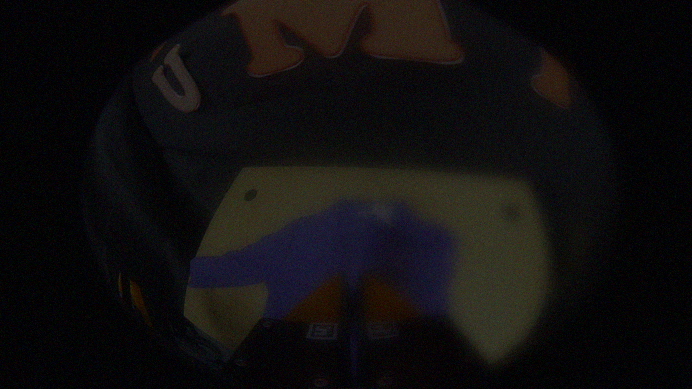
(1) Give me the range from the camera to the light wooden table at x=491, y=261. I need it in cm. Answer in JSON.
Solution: {"estimate_cm": 31.2}
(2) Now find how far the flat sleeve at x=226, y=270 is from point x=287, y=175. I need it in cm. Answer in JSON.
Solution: {"estimate_cm": 41.5}
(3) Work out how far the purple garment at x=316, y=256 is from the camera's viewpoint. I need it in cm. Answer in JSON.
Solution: {"estimate_cm": 40.4}
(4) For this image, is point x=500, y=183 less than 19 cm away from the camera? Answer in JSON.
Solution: {"estimate": false}
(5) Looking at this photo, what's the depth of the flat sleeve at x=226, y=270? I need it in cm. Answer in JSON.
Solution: {"estimate_cm": 38.8}
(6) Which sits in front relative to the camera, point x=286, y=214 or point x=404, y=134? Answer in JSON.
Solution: {"estimate": "point x=404, y=134"}
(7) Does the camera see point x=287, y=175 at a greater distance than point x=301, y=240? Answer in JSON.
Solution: {"estimate": true}
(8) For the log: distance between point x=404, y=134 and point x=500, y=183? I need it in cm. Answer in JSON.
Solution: {"estimate_cm": 40.8}
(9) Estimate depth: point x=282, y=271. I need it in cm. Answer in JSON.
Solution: {"estimate_cm": 38.9}
